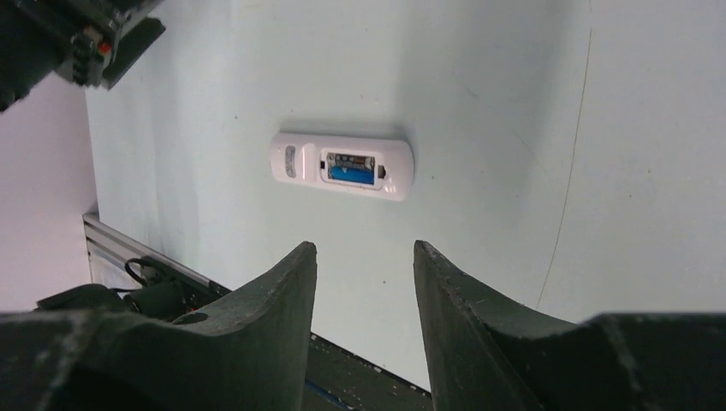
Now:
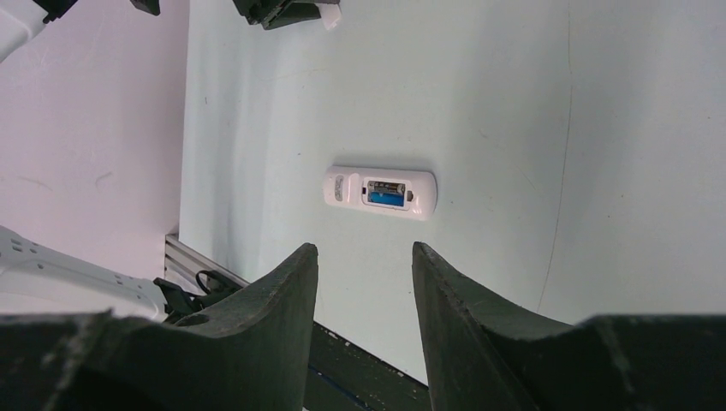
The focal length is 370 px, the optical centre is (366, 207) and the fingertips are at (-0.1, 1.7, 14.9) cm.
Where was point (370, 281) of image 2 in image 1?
[337, 269]
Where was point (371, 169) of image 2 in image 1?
[329, 137]
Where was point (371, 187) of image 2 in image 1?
[331, 161]
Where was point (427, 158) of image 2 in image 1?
[401, 124]
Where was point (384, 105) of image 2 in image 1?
[342, 54]
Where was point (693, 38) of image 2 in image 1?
out of view
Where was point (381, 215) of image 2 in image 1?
[346, 194]
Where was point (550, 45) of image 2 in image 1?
out of view
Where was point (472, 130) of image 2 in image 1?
[458, 88]
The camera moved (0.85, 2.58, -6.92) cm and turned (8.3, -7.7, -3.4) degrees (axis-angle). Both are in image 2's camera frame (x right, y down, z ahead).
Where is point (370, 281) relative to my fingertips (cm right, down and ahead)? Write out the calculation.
Match in image 1: (337, 269)
Lens distortion: small
Without the rotation = (337, 269) rotated by (-8.3, 7.7, 3.4) degrees = (381, 325)
Parallax in y = 325 − 281 = 44 px
Pixels from centre = 325 − 207 = 118 px
Depth = (focal length × move down − pixels from centre × move ahead) ÷ parallax = (370 × 2.58 − 118 × (-6.92)) ÷ 44 = (954.6 − (-816.56)) ÷ 44 = 1771.16 ÷ 44 = 40.3 cm
Right of the camera = (x − centre x) × depth ÷ focal length = (370 − 366) × 40.3 ÷ 370 = 0.4 cm
Down from the camera = (y − centre y) × depth ÷ focal length = (281 − 207) × 40.3 ÷ 370 = 8.1 cm
Offset = (right, down, depth) − fingertips = (0.4, 8.1, 40.3) − (-0.1, 1.7, 14.9) = (0.5, 6.4, 25.4) cm
Would the fingertips close on that exact spot? no
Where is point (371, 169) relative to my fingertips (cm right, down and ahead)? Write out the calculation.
Match in image 1: (329, 137)
Lens distortion: small
Without the rotation = (329, 137) rotated by (-8.3, 7.7, 3.4) degrees = (382, 191)
Parallax in y = 191 − 169 = 22 px
Pixels from centre = 191 − 207 = -16 px
Depth = (focal length × move down − pixels from centre × move ahead) ÷ parallax = (370 × 2.58 − (-16) × (-6.92)) ÷ 22 = (954.6 − 110.72) ÷ 22 = 843.88 ÷ 22 = 38.4 cm
Right of the camera = (x − centre x) × depth ÷ focal length = (371 − 366) × 38.4 ÷ 370 = 0.5 cm
Down from the camera = (y − centre y) × depth ÷ focal length = (169 − 207) × 38.4 ÷ 370 = -3.9 cm
Offset = (right, down, depth) − fingertips = (0.5, -3.9, 38.4) − (-0.1, 1.7, 14.9) = (0.6, -5.6, 23.5) cm
Would the fingertips close on that exact spot? no
